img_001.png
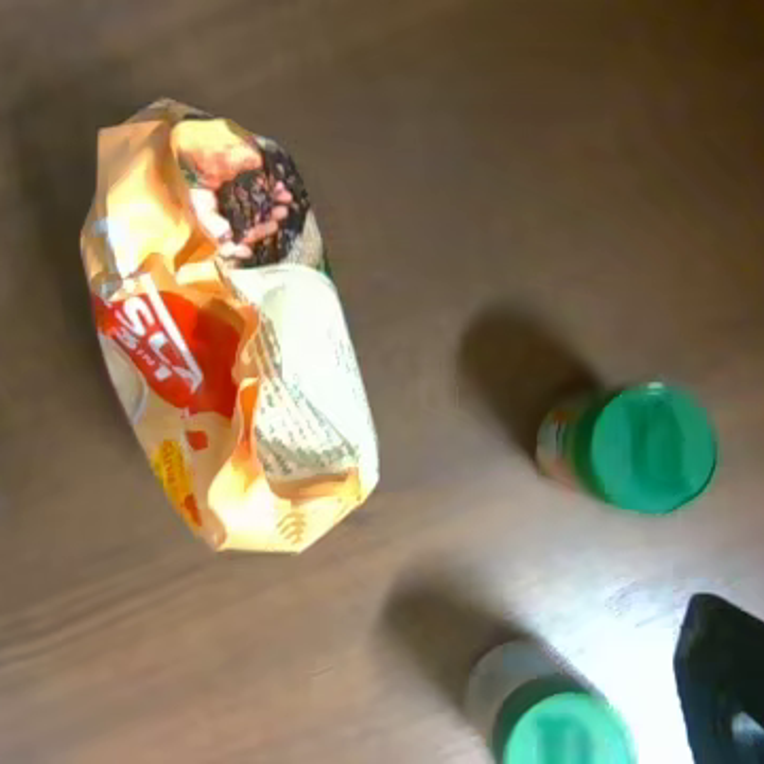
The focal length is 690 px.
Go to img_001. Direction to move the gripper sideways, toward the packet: left.
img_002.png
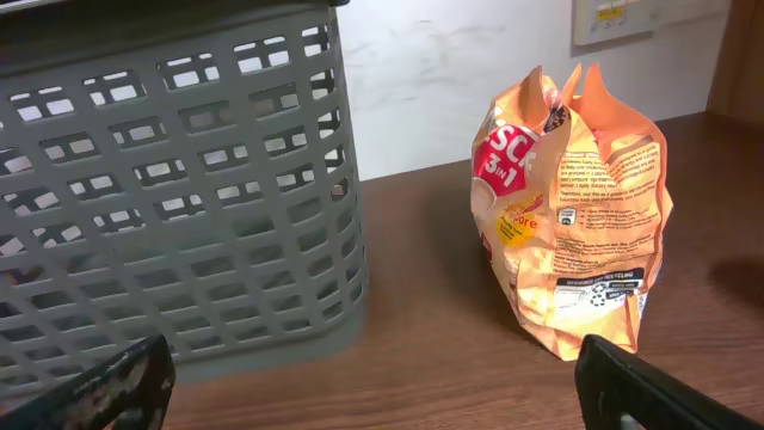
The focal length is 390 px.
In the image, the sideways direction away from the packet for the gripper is left.
